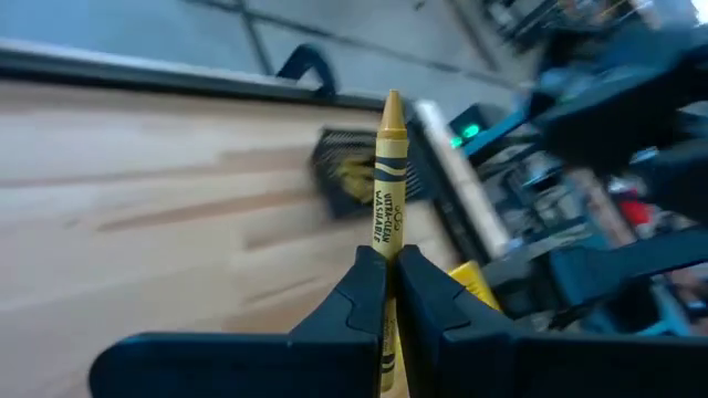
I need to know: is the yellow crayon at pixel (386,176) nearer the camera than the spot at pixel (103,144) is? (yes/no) yes
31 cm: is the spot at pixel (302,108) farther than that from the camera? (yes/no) yes
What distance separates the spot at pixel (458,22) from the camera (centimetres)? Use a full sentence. In camera coordinates, the spot at pixel (458,22) has a depth of 455.7 cm.
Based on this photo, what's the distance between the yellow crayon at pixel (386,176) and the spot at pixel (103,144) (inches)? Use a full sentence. The yellow crayon at pixel (386,176) and the spot at pixel (103,144) are 12.5 in apart.
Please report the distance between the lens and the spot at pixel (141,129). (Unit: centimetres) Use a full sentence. The distance between the lens and the spot at pixel (141,129) is 33.8 cm.
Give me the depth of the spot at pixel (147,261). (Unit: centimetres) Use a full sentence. The camera is separated from the spot at pixel (147,261) by 29.0 cm.
